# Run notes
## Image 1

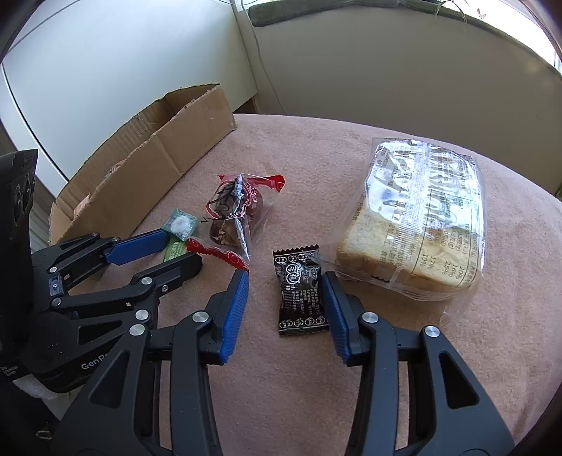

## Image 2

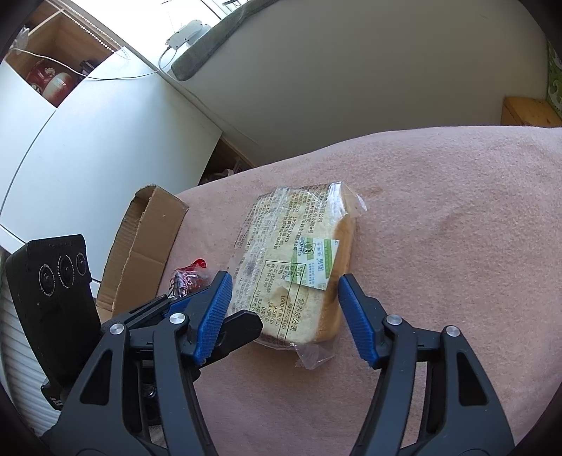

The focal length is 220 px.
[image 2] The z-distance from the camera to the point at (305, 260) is 112 millimeters.
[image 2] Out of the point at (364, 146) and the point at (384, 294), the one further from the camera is the point at (364, 146).
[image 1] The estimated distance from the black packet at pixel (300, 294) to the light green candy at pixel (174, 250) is 102 millimeters.
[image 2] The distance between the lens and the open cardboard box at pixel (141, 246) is 239 millimeters.
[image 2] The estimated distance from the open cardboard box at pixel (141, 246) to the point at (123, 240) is 167 millimeters.
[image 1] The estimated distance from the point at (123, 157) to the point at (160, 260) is 224 millimeters.
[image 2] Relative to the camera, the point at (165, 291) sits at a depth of 250 millimeters.
